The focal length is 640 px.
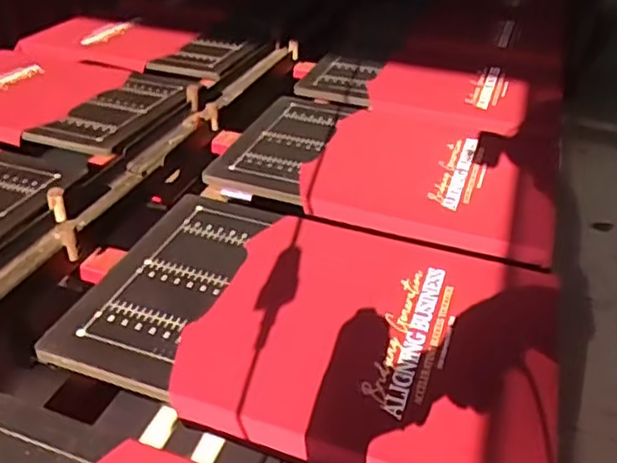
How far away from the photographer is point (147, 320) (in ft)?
2.730

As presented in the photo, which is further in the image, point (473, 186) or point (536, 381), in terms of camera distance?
point (473, 186)

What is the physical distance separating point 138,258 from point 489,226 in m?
0.590

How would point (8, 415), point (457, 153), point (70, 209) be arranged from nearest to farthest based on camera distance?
point (8, 415) → point (70, 209) → point (457, 153)

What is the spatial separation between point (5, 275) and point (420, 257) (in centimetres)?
61.1

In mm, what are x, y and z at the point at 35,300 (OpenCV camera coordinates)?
(-675, 169, 1567)

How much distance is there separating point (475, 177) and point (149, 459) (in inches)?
31.75

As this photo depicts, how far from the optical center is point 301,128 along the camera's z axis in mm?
1373

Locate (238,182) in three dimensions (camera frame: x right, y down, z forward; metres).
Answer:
(-0.130, -0.091, 1.189)

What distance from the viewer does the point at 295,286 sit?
0.914 metres

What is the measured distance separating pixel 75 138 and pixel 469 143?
796 millimetres

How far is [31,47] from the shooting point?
6.032ft

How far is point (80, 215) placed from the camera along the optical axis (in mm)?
1055

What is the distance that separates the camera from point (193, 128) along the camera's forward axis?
1.381m

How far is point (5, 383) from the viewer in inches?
62.84

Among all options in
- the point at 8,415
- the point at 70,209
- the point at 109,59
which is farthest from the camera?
the point at 109,59

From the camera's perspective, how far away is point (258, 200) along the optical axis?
115.2cm

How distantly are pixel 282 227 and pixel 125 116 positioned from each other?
0.633 metres

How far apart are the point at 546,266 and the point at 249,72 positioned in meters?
0.985

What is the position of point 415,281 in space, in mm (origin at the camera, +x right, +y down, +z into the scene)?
(154, 72, 933)

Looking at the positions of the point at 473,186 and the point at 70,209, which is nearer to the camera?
the point at 70,209

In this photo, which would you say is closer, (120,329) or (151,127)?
(120,329)

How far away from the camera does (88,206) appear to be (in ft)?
3.612
